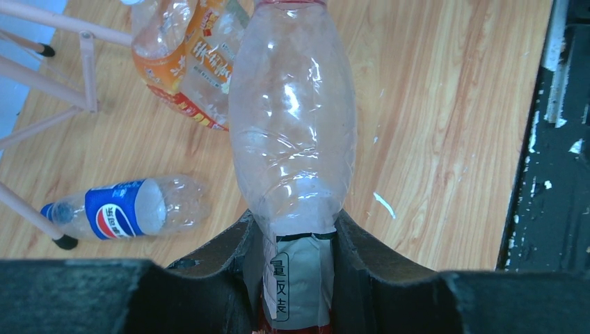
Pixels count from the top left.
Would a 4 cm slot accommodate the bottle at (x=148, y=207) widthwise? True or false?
False
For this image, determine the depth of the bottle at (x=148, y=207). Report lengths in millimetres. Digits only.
332
